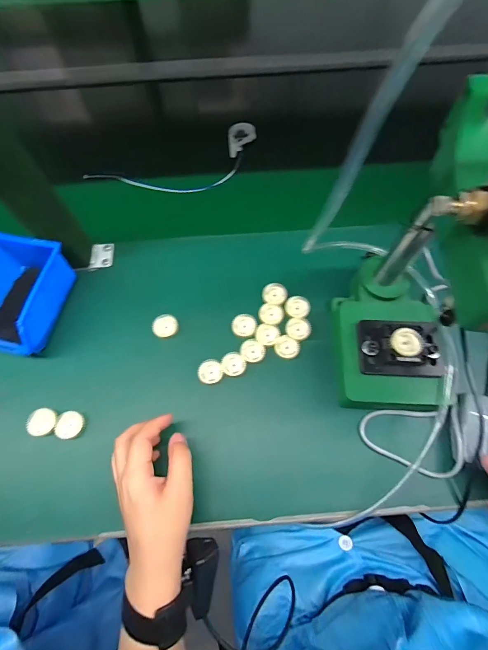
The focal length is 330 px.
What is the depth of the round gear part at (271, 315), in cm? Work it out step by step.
Edge pixels: (258, 314), (284, 314)
True size ≈ 3.6 cm
Size in the image = 284 − 258 = 26 px
Distance = focal length × true size ÷ size in the image = 330 × 3.6 ÷ 26 = 45.7 cm
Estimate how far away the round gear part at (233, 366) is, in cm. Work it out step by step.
Edge pixels: (221, 364), (246, 364)
True size ≈ 3.3 cm
Size in the image = 246 − 221 = 25 px
Distance = focal length × true size ÷ size in the image = 330 × 3.3 ÷ 25 = 43.6 cm
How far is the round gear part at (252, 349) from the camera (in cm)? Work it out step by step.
Edge pixels: (239, 351), (266, 351)
True size ≈ 3.5 cm
Size in the image = 266 − 239 = 27 px
Distance = focal length × true size ÷ size in the image = 330 × 3.5 ÷ 27 = 42.8 cm
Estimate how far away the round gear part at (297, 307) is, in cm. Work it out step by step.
Edge pixels: (283, 307), (310, 307)
True size ≈ 3.7 cm
Size in the image = 310 − 283 = 27 px
Distance = focal length × true size ÷ size in the image = 330 × 3.7 ÷ 27 = 45.2 cm
